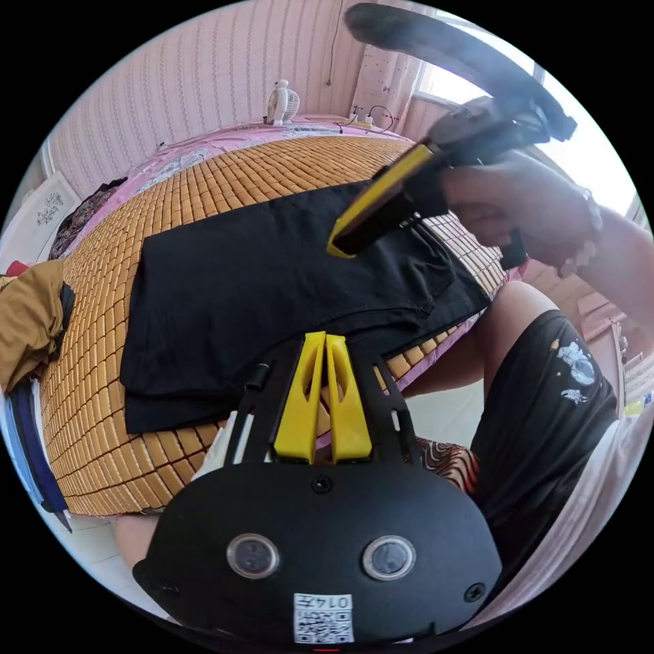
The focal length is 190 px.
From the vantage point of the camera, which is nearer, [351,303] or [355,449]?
[355,449]

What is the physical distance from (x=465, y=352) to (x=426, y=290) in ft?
0.73

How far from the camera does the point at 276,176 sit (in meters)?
0.33

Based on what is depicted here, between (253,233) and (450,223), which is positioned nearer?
(253,233)

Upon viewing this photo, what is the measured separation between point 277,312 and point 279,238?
114 mm

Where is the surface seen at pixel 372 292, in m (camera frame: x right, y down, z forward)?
(0.046, -0.044, 0.201)

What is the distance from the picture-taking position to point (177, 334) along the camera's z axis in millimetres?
160

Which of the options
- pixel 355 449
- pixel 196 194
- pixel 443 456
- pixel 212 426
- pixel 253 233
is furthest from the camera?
pixel 196 194

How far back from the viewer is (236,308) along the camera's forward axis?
7.04 inches

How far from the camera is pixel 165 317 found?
6.51 inches

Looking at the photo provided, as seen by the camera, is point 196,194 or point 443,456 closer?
point 443,456

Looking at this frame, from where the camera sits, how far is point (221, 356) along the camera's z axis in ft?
0.52

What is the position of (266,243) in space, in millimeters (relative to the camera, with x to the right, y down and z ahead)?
(-82, -114, 221)

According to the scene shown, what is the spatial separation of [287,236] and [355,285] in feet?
0.38

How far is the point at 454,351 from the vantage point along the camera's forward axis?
35.4 centimetres

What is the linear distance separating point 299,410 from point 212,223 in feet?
1.02

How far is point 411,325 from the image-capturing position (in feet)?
0.63

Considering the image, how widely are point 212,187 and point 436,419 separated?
4.032 feet

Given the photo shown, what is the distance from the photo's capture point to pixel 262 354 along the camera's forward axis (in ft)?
0.54

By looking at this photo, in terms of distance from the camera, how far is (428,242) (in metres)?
0.23

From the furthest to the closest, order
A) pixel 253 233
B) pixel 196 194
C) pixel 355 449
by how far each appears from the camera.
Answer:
pixel 196 194, pixel 253 233, pixel 355 449

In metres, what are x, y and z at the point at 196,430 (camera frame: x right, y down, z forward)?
(-0.122, 0.089, 0.136)

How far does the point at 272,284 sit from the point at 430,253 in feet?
0.68
